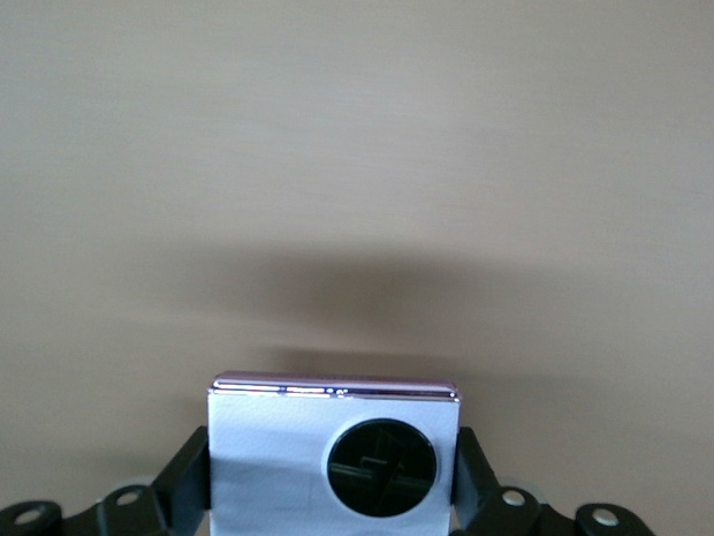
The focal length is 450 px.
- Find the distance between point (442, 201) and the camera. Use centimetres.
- 19.3 cm.
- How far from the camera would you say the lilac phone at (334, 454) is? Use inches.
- 5.0 in.
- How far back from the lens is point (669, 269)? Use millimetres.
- 197 mm.
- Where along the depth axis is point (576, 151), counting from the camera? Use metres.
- 0.190 m.
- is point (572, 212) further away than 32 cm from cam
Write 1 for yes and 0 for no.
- 0
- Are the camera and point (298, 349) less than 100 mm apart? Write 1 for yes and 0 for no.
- 0
